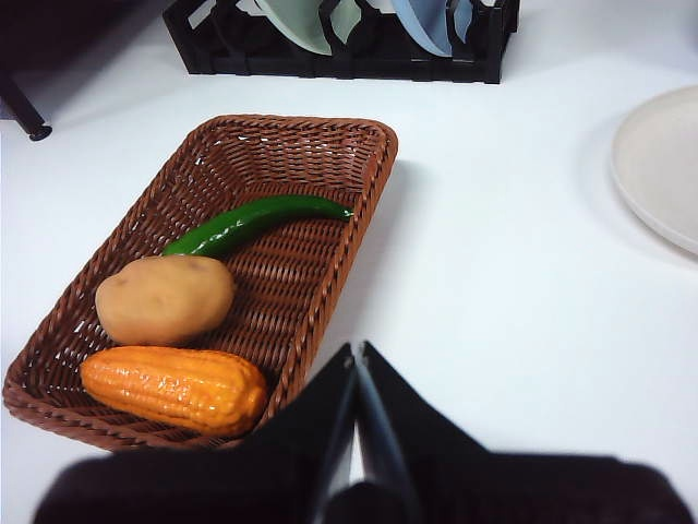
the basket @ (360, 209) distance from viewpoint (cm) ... 35
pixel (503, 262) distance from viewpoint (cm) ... 38
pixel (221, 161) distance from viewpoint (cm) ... 47
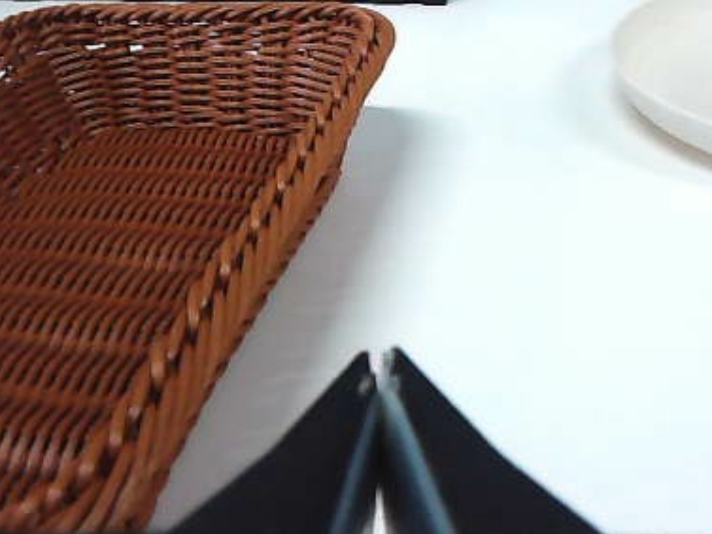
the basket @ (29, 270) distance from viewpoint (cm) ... 33
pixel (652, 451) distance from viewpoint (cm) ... 25
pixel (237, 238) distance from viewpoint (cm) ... 25
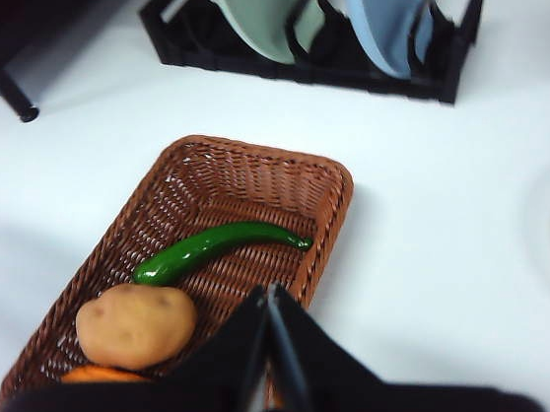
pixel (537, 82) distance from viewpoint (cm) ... 50
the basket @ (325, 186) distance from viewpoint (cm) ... 40
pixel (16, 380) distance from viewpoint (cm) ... 33
